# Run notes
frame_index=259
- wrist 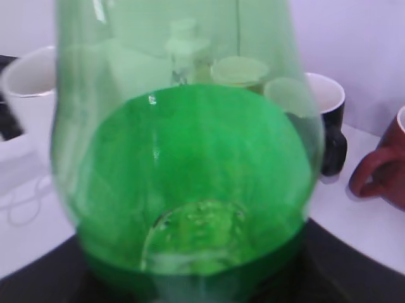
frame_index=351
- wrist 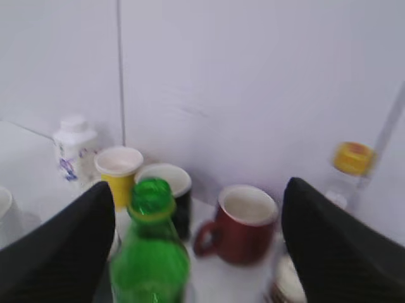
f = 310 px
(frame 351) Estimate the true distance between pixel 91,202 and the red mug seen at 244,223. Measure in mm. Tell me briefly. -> Straight line: 311 mm.
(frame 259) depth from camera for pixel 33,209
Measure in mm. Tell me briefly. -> 324 mm, roughly.
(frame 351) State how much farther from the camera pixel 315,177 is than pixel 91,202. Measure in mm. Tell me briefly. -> Pixel 315,177 is 339 mm farther back.
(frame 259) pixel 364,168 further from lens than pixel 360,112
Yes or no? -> No.
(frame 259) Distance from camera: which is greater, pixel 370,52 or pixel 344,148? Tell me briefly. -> Looks like pixel 370,52.
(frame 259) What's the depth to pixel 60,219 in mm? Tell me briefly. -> About 309 mm from the camera.
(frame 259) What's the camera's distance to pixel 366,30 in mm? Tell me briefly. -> The camera is 341 mm from pixel 366,30.
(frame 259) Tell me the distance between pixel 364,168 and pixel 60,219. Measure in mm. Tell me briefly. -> My estimate is 294 mm.
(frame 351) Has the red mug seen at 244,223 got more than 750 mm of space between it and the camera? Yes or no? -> No.
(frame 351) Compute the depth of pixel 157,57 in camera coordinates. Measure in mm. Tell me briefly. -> Close to 473 mm.
